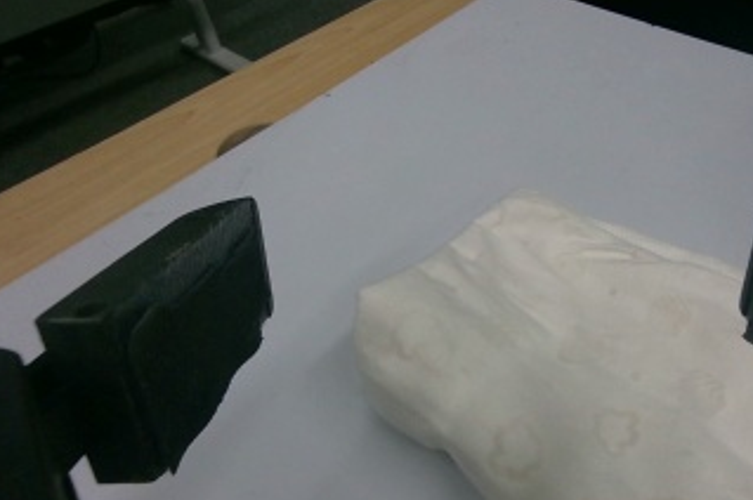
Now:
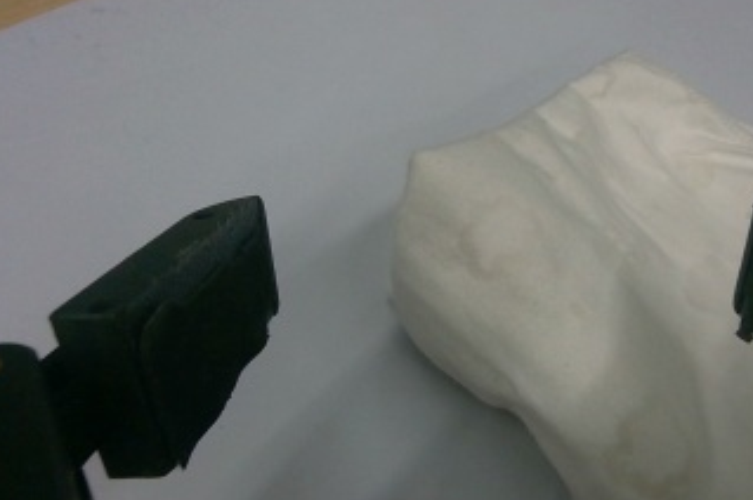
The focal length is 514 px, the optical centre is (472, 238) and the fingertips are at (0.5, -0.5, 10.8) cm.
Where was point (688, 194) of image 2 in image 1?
[565, 284]
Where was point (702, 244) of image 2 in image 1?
[572, 317]
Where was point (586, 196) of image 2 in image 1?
[479, 298]
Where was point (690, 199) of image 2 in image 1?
[567, 287]
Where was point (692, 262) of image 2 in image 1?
[564, 331]
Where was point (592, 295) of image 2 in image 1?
[477, 361]
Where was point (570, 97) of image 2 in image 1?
[474, 230]
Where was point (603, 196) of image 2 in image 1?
[494, 296]
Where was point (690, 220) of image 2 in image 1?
[566, 302]
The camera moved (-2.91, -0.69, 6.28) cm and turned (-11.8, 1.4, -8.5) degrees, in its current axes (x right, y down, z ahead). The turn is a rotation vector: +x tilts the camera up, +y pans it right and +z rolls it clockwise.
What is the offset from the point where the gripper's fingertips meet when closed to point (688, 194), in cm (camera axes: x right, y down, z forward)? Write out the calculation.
In image 1: (565, 284)
Lens distortion: small
Corrected for the turn = (565, 284) rotated by (11.8, -1.4, 8.5) degrees = (552, 190)
Parallax in x = 552 − 688 = -136 px
Pixels from centre = 552 − 472 = 80 px
Depth = (focal length × move right − pixels from centre × move ahead) ÷ parallax = (514 × (-2.91) − 80 × 6.28) ÷ (-136) = (-1495.74 − 502.4) ÷ (-136) = -1998.14 ÷ (-136) = 14.7 cm
Right of the camera = (x − centre x) × depth ÷ focal length = (688 − 472) × 14.7 ÷ 514 = 6.2 cm
Down from the camera = (y − centre y) × depth ÷ focal length = (194 − 238) × 14.7 ÷ 514 = -1.3 cm
From the fingertips = (right, down, depth) − fingertips = (6.2, -1.3, 14.7) − (0.5, -0.5, 10.8) = (5.7, -0.8, 3.9) cm
Between the fingers? no
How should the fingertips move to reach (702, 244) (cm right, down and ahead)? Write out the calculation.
In image 1: (572, 317)
Lens distortion: small
Corrected for the turn = (572, 317) rotated by (11.8, -1.4, 8.5) degrees = (553, 224)
Parallax in x = 553 − 702 = -149 px
Pixels from centre = 553 − 472 = 81 px
Depth = (focal length × move right − pixels from centre × move ahead) ÷ parallax = (514 × (-2.91) − 81 × 6.28) ÷ (-149) = (-1495.74 − 508.68) ÷ (-149) = -2004.42 ÷ (-149) = 13.5 cm
Right of the camera = (x − centre x) × depth ÷ focal length = (702 − 472) × 13.5 ÷ 514 = 6.0 cm
Down from the camera = (y − centre y) × depth ÷ focal length = (244 − 238) × 13.5 ÷ 514 = 0.2 cm
From the fingertips = (right, down, depth) − fingertips = (6.0, 0.2, 13.5) − (0.5, -0.5, 10.8) = (5.5, 0.7, 2.7) cm
Between the fingers? no
